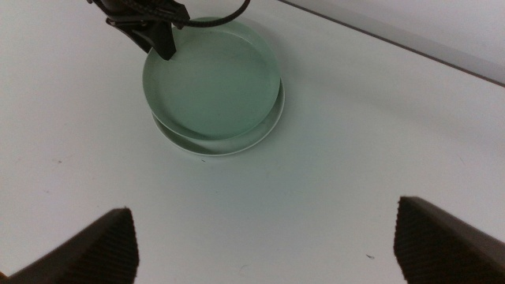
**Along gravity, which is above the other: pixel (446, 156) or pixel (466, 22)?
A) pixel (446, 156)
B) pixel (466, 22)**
B

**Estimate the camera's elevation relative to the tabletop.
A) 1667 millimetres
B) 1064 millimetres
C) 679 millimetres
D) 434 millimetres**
D

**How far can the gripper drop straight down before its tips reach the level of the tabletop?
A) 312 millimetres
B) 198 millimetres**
A

